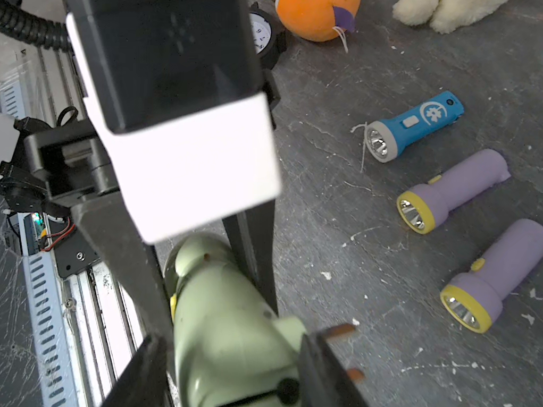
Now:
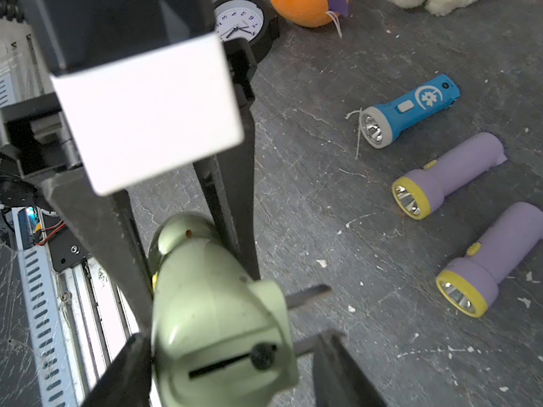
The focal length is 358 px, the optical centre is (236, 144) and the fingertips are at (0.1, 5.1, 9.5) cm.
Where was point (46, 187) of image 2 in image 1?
[75, 213]
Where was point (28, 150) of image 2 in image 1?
[57, 173]
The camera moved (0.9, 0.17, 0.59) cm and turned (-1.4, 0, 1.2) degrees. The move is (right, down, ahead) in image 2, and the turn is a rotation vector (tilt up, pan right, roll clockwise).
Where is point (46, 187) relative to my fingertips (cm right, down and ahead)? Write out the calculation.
In image 1: (75, 213)
Lens distortion: small
Corrected for the turn = (75, 213) rotated by (1.4, 0, -1.2) degrees = (77, 207)
Shift in x = 77 - 46 = 31 px
Pixels from centre = 77 - 236 = -159 px
Depth = (focal length × move right - pixels from centre × move ahead) / shift = (358 × 0.9 - (-159) × 0.59) / 31 = (322.2 - (-93.81)) / 31 = 416.01 / 31 = 13.4 cm
Right of the camera = (x - centre x) × depth / focal length = (46 - 236) × 13.4 / 358 = -7.1 cm
Down from the camera = (y - centre y) × depth / focal length = (187 - 144) × 13.4 / 358 = 1.6 cm
From the fingertips = (right, down, depth) - fingertips = (-7.1, 1.6, 13.4) - (0.1, 5.1, 9.5) = (-7.2, -3.5, 3.9) cm
Between the fingers? no
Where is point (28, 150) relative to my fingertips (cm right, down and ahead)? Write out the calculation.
In image 1: (57, 173)
Lens distortion: small
Corrected for the turn = (57, 173) rotated by (1.4, 0, -1.2) degrees = (58, 168)
Shift in x = 58 - 28 = 30 px
Pixels from centre = 58 - 236 = -178 px
Depth = (focal length × move right - pixels from centre × move ahead) / shift = (358 × 0.9 - (-178) × 0.59) / 30 = (322.2 - (-105.02)) / 30 = 427.22 / 30 = 14.2 cm
Right of the camera = (x - centre x) × depth / focal length = (28 - 236) × 14.2 / 358 = -8.3 cm
Down from the camera = (y - centre y) × depth / focal length = (150 - 144) × 14.2 / 358 = 0.2 cm
From the fingertips = (right, down, depth) - fingertips = (-8.3, 0.2, 14.2) - (0.1, 5.1, 9.5) = (-8.4, -4.9, 4.7) cm
Between the fingers? no
